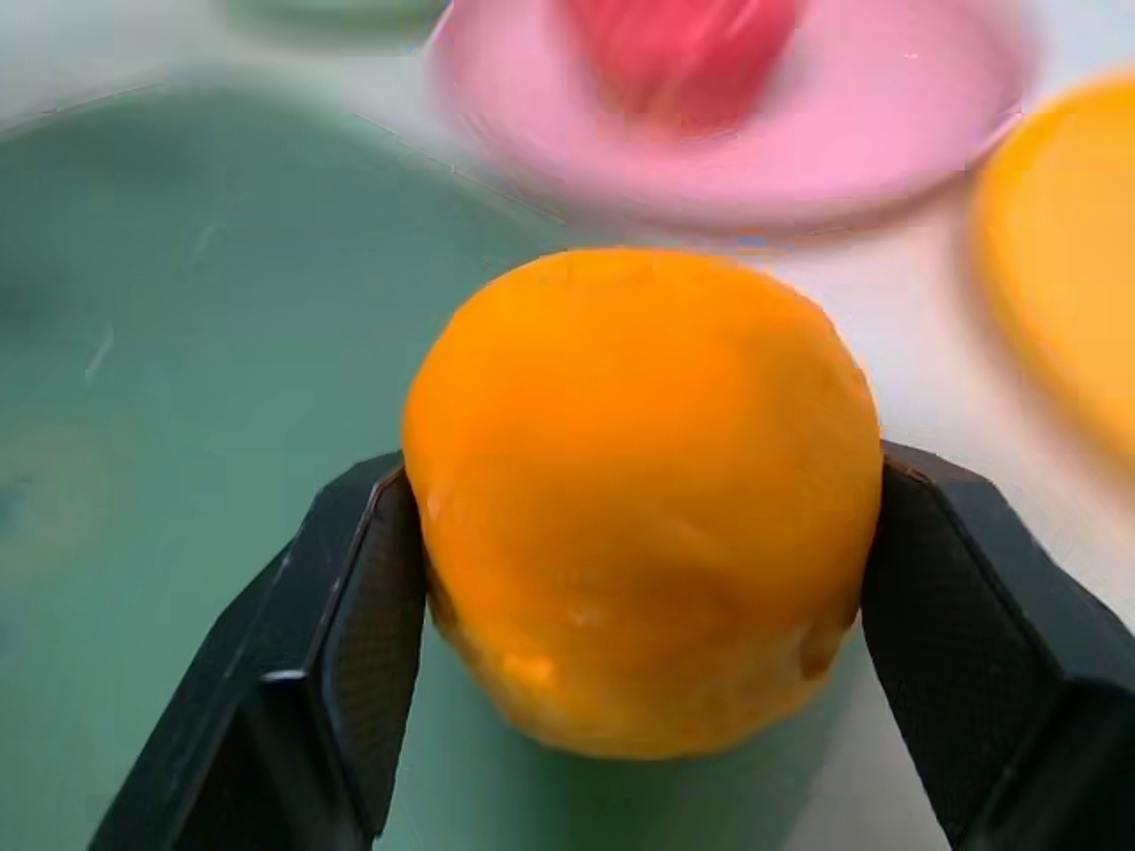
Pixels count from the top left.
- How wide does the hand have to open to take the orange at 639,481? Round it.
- roughly 5cm
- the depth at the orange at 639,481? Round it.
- roughly 7cm
